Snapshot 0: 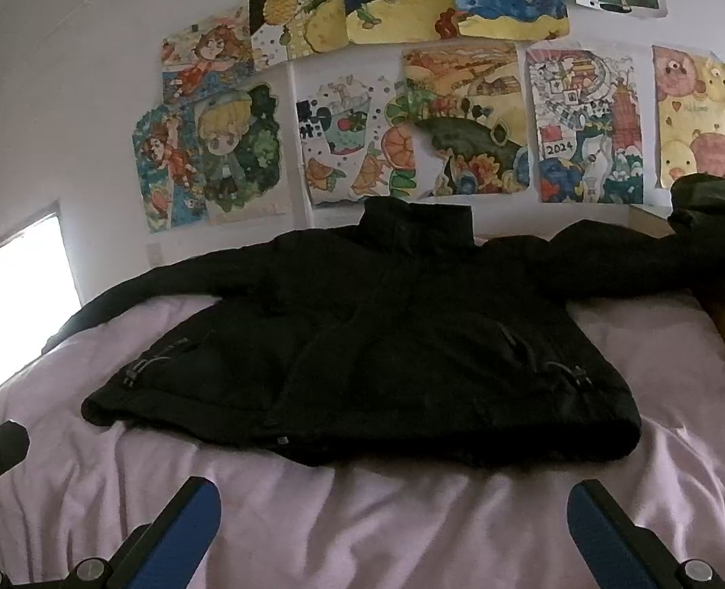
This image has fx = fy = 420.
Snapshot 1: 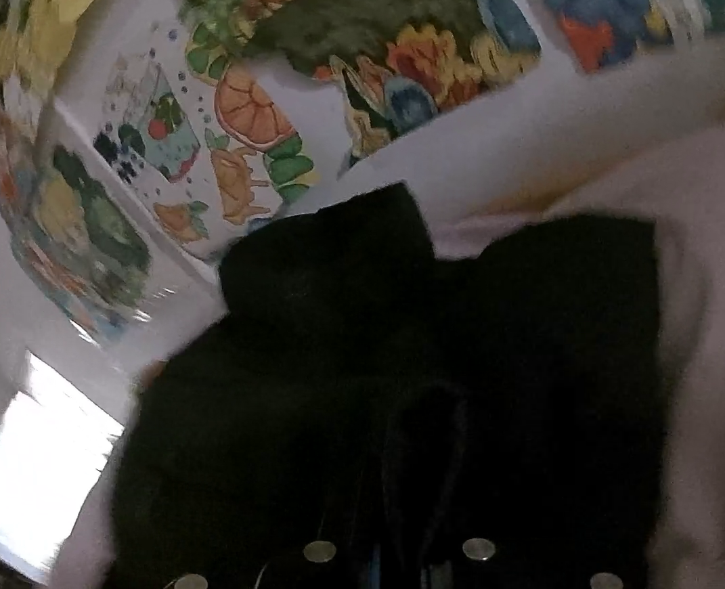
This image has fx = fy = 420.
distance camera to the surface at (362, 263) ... 30.6cm
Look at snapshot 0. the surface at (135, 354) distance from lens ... 48.3cm
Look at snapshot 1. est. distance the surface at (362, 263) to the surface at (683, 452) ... 23.9cm
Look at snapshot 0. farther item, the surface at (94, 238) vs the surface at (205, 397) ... the surface at (94, 238)
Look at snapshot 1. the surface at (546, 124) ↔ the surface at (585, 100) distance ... 4.6cm
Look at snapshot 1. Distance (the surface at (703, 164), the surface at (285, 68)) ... 37.5cm
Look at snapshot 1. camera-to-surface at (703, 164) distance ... 19.1cm
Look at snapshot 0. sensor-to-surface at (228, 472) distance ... 26.9cm
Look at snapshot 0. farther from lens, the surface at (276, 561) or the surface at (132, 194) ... the surface at (132, 194)
